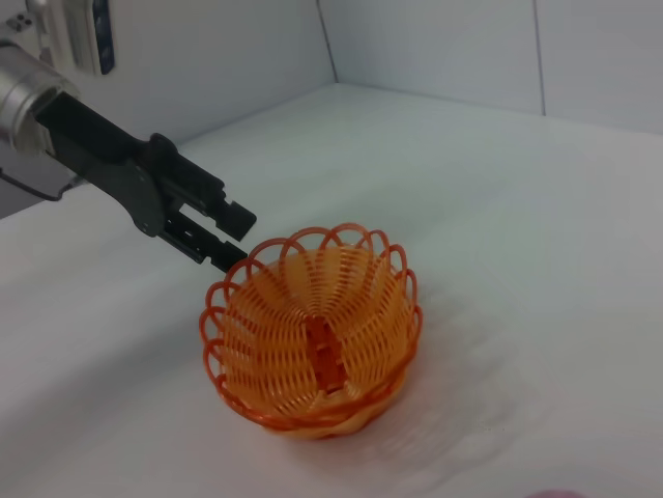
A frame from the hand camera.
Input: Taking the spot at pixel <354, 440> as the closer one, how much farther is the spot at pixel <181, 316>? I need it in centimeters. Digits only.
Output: 14.5
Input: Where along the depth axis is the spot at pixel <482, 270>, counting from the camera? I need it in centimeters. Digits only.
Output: 40.4
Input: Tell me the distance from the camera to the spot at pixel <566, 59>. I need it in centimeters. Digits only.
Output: 55.2
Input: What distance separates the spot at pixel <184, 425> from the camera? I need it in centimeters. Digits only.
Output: 34.8
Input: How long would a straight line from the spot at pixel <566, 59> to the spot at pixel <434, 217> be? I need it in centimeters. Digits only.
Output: 20.0
